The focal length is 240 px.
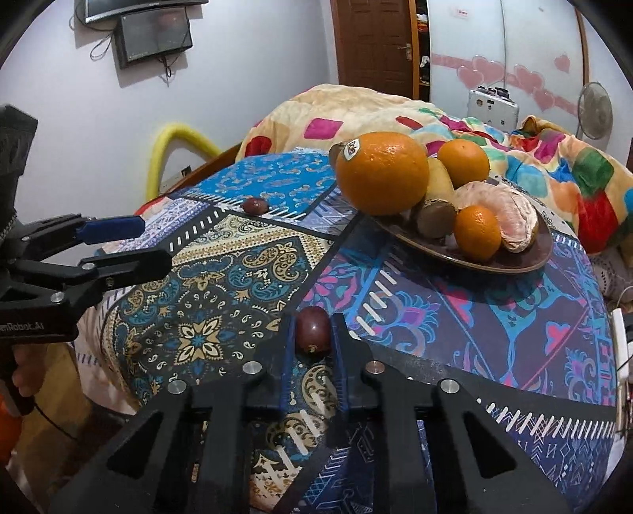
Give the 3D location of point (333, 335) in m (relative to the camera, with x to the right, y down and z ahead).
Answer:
(0.010, 0.031, 0.101)

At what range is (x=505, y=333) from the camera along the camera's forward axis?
4.32 inches

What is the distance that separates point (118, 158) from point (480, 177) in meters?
1.27

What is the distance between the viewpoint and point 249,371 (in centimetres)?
7.4

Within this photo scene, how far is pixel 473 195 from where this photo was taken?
17.0 cm

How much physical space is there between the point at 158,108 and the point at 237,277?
1.26 metres

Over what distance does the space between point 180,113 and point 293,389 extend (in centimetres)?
141.0

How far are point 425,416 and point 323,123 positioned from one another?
64.1cm

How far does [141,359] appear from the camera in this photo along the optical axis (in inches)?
4.59

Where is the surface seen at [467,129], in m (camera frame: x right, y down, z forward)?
(0.580, -0.485, 0.659)

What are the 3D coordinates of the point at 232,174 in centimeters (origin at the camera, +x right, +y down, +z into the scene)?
(-11.0, -12.6, 32.5)

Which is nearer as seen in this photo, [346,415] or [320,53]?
[346,415]

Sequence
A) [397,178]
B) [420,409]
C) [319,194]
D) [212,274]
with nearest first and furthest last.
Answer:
[420,409] < [397,178] < [212,274] < [319,194]

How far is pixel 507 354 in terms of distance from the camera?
0.10m

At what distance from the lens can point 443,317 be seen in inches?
4.96

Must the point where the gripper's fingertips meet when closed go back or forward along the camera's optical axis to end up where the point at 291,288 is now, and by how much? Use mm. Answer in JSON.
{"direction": "forward", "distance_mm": 27}

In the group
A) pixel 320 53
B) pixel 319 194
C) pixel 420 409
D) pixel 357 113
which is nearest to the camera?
pixel 420 409

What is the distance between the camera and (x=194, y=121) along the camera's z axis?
1.10 m

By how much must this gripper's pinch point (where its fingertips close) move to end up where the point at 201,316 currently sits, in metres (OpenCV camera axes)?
(-0.070, -0.002, 0.014)

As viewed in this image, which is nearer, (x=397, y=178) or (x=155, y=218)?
(x=397, y=178)

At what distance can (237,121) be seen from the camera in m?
1.38

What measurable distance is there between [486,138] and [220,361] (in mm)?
792

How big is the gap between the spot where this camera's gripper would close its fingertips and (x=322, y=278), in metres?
0.04

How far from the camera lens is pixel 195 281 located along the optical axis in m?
0.17

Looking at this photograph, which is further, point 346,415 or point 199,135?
point 199,135

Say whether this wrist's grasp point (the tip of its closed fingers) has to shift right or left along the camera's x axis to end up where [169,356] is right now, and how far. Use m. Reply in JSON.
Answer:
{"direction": "left", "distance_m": 0.084}

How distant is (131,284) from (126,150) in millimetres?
1171
